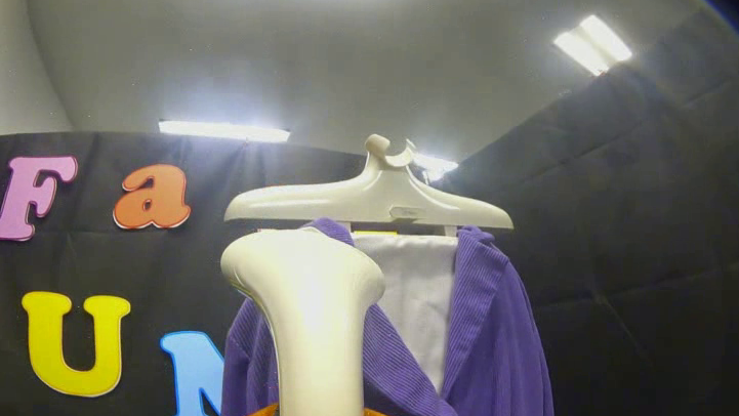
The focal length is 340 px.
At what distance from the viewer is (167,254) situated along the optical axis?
2.470 ft

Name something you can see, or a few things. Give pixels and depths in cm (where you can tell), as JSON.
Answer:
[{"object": "cream garment steamer", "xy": [318, 373], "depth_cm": 10.3}, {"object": "pale plastic hanger", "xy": [374, 197]}, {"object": "purple ribbed garment", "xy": [491, 361], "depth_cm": 30.5}]

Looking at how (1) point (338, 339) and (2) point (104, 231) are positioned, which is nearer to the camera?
(1) point (338, 339)

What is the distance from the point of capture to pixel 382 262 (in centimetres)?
34.5

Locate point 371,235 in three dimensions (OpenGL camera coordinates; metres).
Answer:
(0.002, -0.033, -0.361)

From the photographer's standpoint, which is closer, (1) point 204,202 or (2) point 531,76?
(1) point 204,202

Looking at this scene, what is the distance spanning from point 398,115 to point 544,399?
100.17 inches

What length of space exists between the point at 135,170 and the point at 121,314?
488 mm

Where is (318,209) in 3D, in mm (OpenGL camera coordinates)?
(-56, -1, -365)

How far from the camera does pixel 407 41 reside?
190.9 cm

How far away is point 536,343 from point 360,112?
2409mm

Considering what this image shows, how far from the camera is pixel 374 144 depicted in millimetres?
442

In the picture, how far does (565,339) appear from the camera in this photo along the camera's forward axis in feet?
2.139

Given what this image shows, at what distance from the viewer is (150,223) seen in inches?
30.32

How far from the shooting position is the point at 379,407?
23.8cm

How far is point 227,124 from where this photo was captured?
2378 millimetres

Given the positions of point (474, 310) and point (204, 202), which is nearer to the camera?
point (474, 310)

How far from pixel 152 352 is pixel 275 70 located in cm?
199.0
